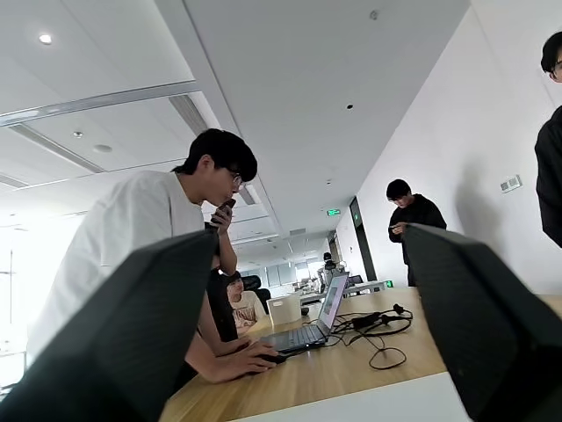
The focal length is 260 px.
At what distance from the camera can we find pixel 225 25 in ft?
5.141

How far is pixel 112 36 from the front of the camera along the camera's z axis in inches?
60.36

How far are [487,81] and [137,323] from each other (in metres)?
2.309

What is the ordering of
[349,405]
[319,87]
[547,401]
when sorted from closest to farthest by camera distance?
[547,401]
[349,405]
[319,87]

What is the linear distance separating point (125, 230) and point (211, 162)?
1.112 ft

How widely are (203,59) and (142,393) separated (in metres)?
2.058

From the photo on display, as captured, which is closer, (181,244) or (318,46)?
(181,244)

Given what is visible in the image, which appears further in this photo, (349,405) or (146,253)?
(349,405)

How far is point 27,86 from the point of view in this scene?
1.693m

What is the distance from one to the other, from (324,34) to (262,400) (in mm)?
2015

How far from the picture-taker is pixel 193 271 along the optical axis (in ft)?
0.260

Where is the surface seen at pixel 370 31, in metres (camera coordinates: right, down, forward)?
(0.522, -1.290, 1.773)

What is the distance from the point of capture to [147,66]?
173.7 cm

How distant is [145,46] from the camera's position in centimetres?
161.9

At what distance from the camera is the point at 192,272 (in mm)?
79

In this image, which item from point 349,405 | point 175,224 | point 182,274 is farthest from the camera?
point 175,224

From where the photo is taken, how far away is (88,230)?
70.7 cm

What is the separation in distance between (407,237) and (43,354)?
0.098 m

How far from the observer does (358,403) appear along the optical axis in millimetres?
437

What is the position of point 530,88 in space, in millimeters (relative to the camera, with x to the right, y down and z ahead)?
(1322, -756, 1447)

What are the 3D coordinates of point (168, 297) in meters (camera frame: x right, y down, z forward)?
(-0.032, 0.019, 0.069)

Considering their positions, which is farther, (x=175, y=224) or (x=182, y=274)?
(x=175, y=224)

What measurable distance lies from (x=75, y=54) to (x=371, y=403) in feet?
7.374
